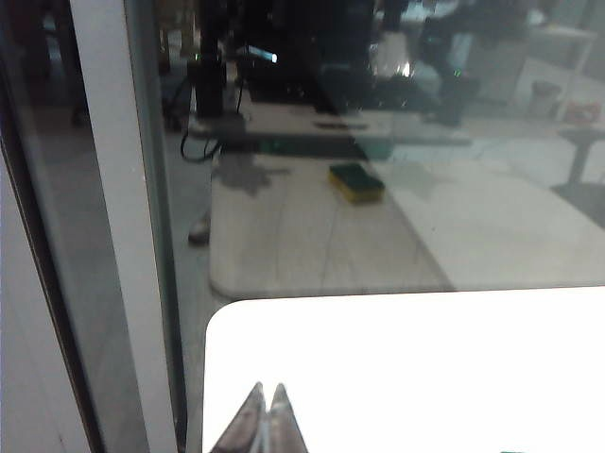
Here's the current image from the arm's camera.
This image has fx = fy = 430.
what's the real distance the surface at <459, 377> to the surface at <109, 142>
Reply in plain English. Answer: It comes to 413 mm.
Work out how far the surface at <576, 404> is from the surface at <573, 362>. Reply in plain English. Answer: ~64 mm
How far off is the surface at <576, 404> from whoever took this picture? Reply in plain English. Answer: 450 mm from the camera.
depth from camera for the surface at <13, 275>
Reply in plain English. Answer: I'd estimate 415 mm.
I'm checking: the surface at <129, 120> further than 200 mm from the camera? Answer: yes
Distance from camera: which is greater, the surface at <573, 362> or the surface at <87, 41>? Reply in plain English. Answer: Farther: the surface at <573, 362>
